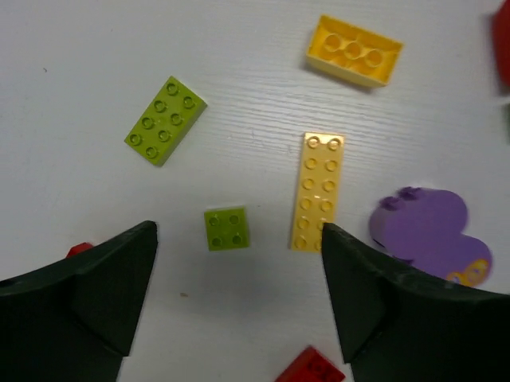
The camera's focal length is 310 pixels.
the small green brick @ column 176, row 107 sideways distance from gripper:
51 mm to the left.
forward fingertip travel left to the small green brick @ column 176, row 107:
121 mm.
claw tip to the small red lego @ column 311, row 366 distance:
169 mm.
sideways move to the purple lego @ column 418, row 224:
126 mm to the right.
